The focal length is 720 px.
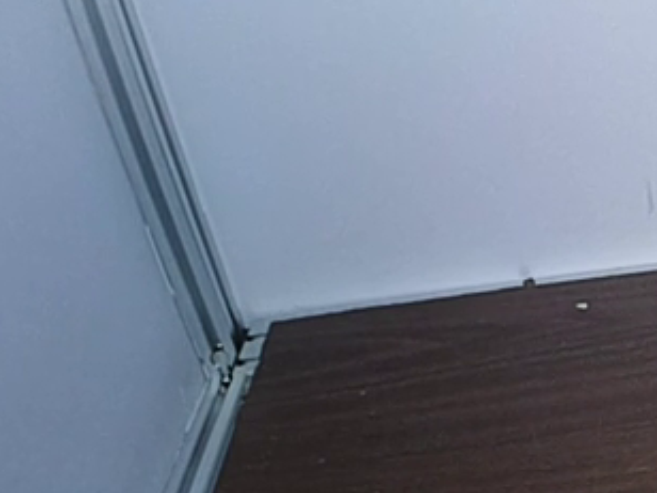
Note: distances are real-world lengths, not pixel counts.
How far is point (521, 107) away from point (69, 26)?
0.278 meters

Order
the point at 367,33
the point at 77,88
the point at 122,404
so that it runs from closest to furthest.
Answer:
the point at 122,404, the point at 77,88, the point at 367,33

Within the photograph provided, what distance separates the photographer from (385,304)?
1.632 feet

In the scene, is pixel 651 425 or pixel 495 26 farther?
pixel 495 26

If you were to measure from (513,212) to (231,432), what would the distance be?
22.9cm

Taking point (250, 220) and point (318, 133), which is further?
point (250, 220)

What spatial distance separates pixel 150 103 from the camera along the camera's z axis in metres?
0.445

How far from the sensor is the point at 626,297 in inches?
16.16

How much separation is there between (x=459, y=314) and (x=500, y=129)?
12.0 centimetres

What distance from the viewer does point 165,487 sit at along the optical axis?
0.374 m

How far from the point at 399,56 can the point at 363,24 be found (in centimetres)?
2.9

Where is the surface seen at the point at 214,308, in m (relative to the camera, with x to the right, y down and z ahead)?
(-0.079, 0.042, 0.494)

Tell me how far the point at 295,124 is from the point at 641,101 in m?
0.219

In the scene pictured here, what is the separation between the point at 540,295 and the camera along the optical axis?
0.436 meters

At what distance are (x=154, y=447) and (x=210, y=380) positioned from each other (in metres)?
0.084

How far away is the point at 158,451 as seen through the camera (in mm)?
392

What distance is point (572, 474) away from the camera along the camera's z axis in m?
0.292

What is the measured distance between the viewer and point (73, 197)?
37.0cm

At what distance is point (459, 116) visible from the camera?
1.447 feet

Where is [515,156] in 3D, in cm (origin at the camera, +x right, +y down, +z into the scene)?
(11.8, -5.9, 44.7)

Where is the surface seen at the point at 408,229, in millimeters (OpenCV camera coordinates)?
(53, -12, 477)

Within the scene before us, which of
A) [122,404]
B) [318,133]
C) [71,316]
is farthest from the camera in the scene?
[318,133]

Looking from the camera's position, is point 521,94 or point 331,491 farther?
point 521,94
